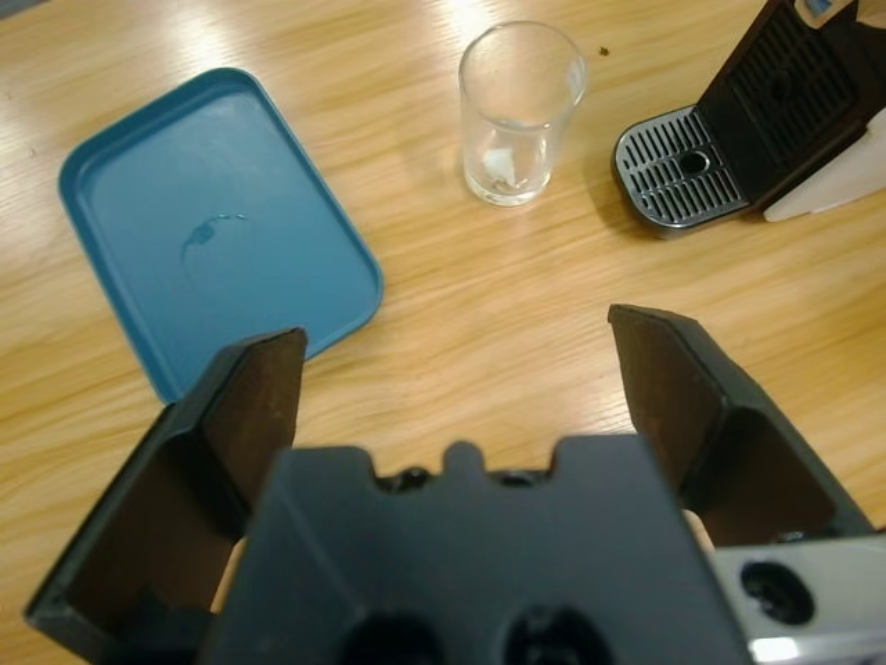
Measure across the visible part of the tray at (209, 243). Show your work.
True size ≈ 17.2 cm
Opposite edges: (108, 300), (321, 179)
Size in the image = √((321 − 108)² + (300 − 179)²) = 245 px
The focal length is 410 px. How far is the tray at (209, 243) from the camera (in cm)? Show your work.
Distance from the camera = focal length × true size ÷ size in the image = 410 × 17.2 ÷ 245 = 28.8 cm
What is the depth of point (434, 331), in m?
0.29
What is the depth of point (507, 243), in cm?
29.9
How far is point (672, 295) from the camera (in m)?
0.29
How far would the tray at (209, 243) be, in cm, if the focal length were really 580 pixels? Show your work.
Distance from the camera = focal length × true size ÷ size in the image = 580 × 17.2 ÷ 245 = 40.7 cm
